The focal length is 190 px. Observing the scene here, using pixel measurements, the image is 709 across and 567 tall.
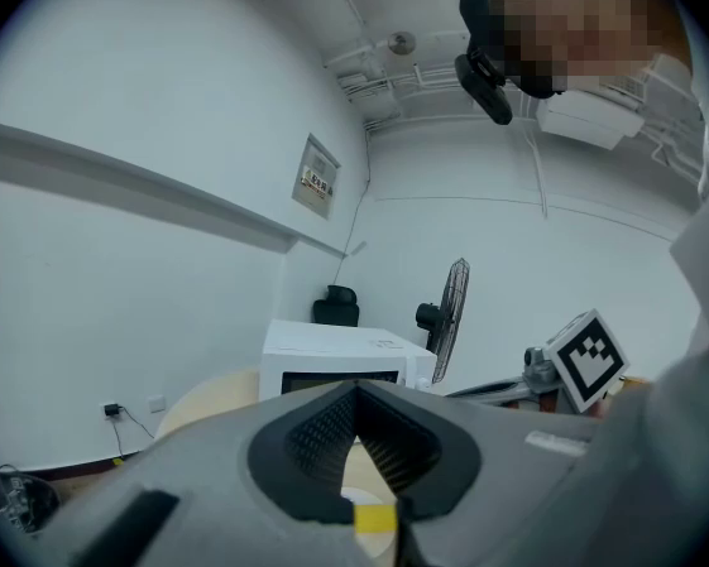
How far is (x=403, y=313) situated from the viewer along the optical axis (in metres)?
1.677

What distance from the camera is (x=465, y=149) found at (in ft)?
5.031

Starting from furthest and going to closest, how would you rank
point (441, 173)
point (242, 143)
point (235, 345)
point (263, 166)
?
point (441, 173), point (235, 345), point (263, 166), point (242, 143)

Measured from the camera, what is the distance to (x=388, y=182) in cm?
187.7

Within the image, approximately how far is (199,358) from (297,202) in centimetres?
115.9

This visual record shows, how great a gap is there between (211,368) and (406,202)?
2.075m

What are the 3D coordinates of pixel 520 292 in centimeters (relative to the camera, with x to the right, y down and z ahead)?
(135.0, 6.2, 127.9)

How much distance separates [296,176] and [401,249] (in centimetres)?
109.0

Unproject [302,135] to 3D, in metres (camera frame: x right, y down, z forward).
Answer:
(-0.361, -1.054, 1.140)

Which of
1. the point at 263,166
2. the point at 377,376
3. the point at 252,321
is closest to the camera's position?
the point at 377,376

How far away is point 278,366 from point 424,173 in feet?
6.749

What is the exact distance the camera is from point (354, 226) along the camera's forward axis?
198.4cm

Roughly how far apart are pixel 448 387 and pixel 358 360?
1.514 m

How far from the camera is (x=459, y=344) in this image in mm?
1446

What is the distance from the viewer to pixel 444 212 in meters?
1.607

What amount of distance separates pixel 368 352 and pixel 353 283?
150.5 cm

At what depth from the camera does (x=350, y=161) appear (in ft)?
5.634

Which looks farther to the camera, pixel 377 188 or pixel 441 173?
pixel 377 188

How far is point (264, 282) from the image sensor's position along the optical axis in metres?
1.255

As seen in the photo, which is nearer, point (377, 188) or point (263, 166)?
point (263, 166)

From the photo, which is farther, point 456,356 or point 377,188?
point 377,188

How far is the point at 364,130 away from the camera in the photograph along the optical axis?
6.138 feet

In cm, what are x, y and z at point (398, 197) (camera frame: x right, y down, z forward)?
(44.5, -86.7, 181.3)
